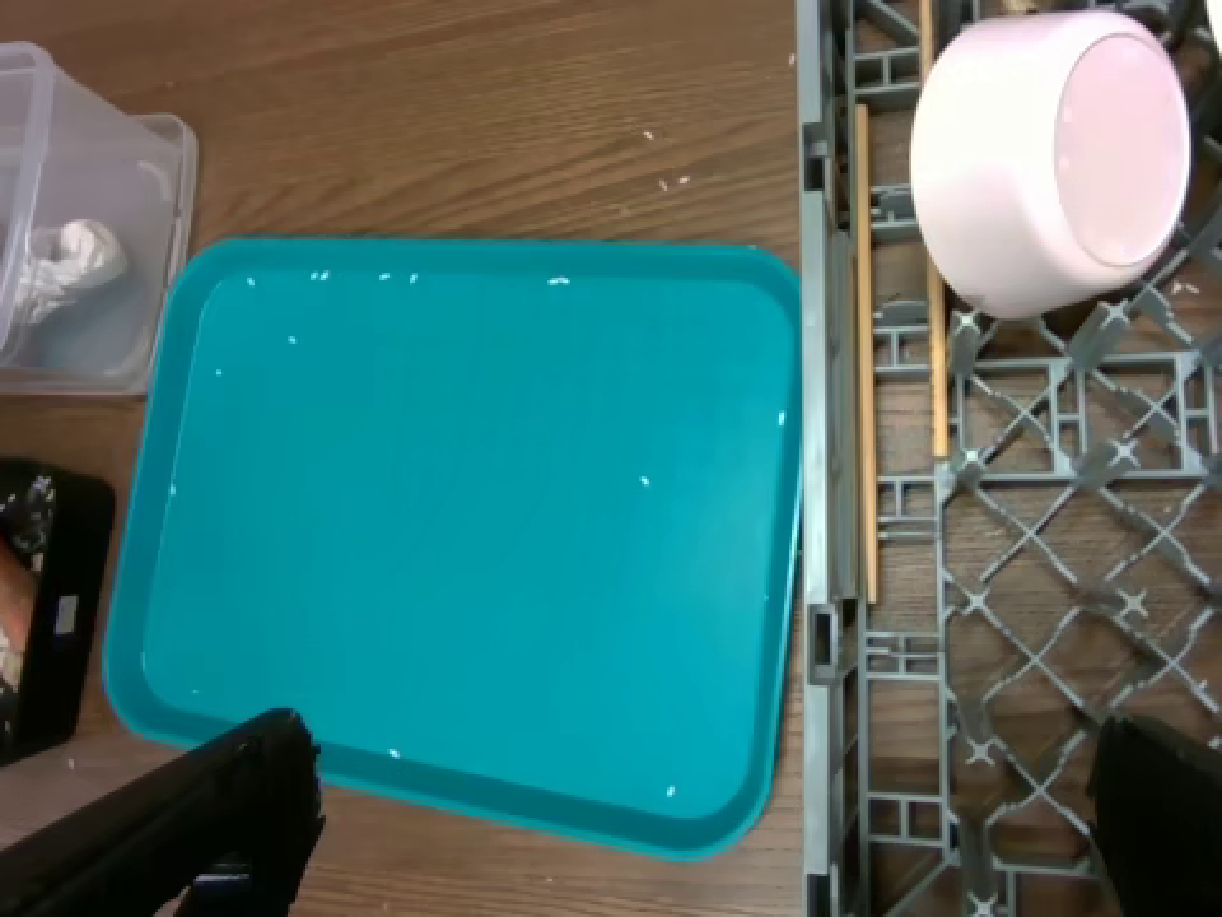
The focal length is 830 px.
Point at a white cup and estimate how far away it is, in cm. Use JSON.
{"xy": [1050, 136], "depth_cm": 27.7}
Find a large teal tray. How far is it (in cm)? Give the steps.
Position in the image: (462, 533)
Opposite edges: (428, 802), (494, 243)
Span in pixels = √((494 − 428)² + (802 − 243)²) = 563 px
Actual span ≈ 30.4 cm
Depth = focal length × actual span / span in pixels = 830 × 30.4 / 563 = 44.8 cm
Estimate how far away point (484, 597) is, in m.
0.45
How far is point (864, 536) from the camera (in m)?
0.38
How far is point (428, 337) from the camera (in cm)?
47.9
